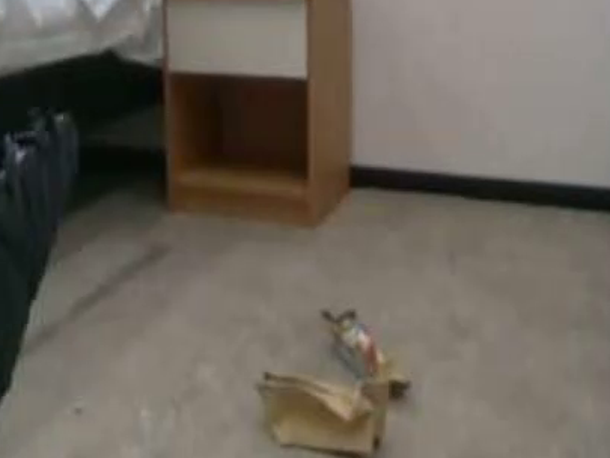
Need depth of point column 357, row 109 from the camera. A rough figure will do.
204 cm from the camera.

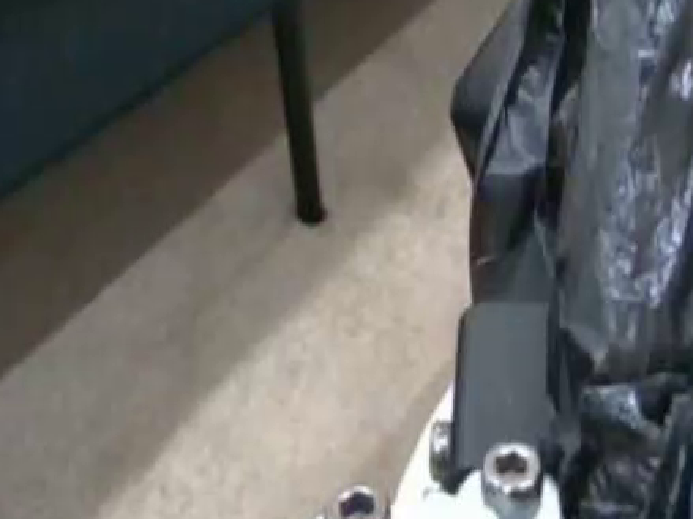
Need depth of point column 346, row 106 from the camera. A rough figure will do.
86 cm from the camera.

